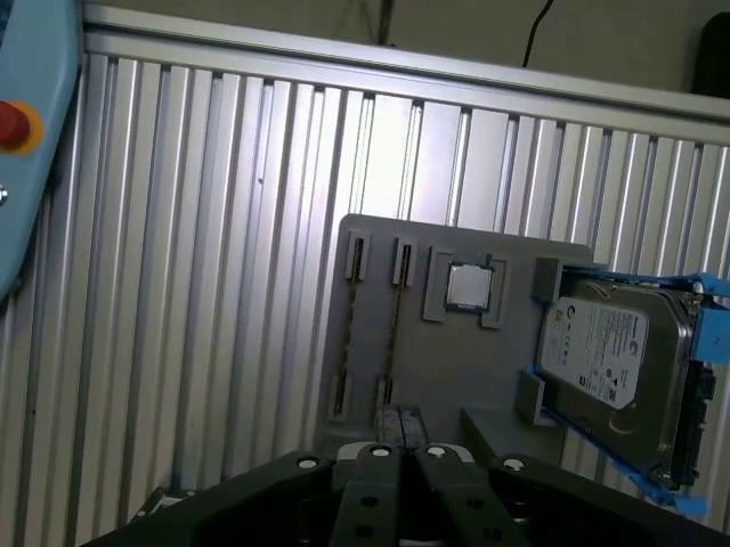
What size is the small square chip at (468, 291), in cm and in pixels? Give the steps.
True size ~ 3.5 cm
Edges: (466, 309), (472, 264)
Size in pixels = sqrt((472 - 466)**2 + (309 - 264)**2) = 45 px
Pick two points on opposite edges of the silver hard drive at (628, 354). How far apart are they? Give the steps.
True size ~ 9.9 cm
Edges: (609, 451), (642, 285)
Size in pixels = sqrt((642 - 609)**2 + (451 - 285)**2) = 169 px
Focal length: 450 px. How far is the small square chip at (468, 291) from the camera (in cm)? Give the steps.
Distance = focal length * true size / size in pixels = 450 * 3.5 / 45 = 35.0 cm
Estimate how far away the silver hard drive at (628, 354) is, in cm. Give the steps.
Distance = focal length * true size / size in pixels = 450 * 9.9 / 169 = 26.4 cm
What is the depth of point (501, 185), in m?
0.362
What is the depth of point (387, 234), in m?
0.352
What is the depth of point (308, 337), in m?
0.362
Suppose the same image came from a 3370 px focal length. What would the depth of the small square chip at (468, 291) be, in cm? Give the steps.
Distance = focal length * true size / size in pixels = 3370 * 3.5 / 45 = 262.1 cm
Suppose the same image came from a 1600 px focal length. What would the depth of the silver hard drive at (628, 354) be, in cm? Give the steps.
Distance = focal length * true size / size in pixels = 1600 * 9.9 / 169 = 93.7 cm
